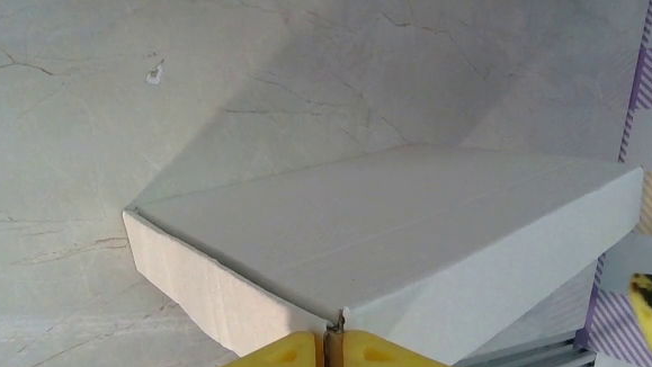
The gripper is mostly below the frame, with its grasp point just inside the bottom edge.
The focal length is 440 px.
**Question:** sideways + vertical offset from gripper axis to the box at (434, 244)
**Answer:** 3 cm to the right, 0 cm up

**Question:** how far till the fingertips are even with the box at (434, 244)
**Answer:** 4 cm

